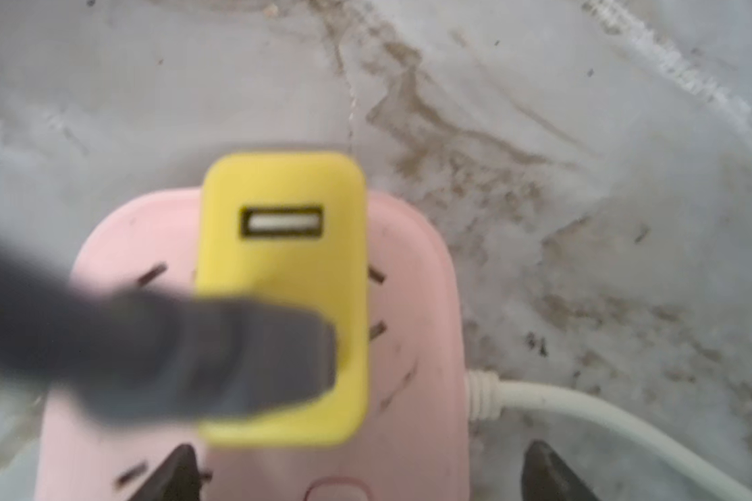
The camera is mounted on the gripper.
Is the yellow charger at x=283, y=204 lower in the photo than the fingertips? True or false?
False.
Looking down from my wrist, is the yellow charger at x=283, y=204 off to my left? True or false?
True.
